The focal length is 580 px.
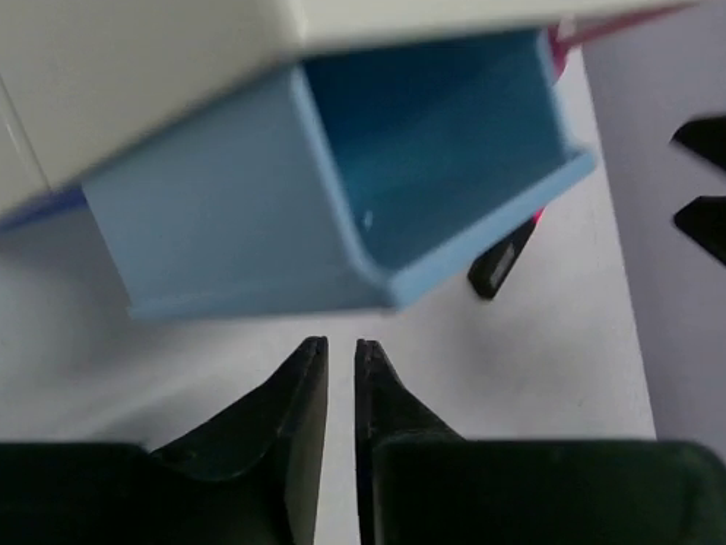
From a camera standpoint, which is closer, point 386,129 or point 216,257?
point 216,257

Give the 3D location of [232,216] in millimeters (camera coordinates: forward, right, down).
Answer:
(88, -20, -8)

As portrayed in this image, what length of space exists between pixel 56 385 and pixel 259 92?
0.155 meters

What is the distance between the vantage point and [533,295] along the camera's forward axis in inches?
16.55

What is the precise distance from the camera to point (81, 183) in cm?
11.5

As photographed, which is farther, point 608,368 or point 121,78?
point 608,368

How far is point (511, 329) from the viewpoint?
1.295ft

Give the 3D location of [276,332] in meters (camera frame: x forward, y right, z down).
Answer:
(0.252, -0.038, 0.026)

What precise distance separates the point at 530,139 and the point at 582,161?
14mm

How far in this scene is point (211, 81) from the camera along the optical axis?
0.072 metres

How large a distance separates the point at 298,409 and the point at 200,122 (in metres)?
0.047

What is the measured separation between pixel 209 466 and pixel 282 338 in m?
0.186

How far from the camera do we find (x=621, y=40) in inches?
21.61

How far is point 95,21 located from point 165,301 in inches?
2.08

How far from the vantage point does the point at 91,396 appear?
0.193 meters

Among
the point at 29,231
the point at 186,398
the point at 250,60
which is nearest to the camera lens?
the point at 250,60

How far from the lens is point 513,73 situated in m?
0.123

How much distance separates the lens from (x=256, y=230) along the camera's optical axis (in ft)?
0.280

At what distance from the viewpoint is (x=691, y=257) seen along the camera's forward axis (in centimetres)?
56.1

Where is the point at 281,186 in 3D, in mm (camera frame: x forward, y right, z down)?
(78, -11, -12)

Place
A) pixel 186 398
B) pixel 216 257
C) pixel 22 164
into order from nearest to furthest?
pixel 216 257
pixel 22 164
pixel 186 398

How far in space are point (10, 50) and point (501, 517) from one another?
0.363 feet

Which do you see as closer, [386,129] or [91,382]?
[386,129]
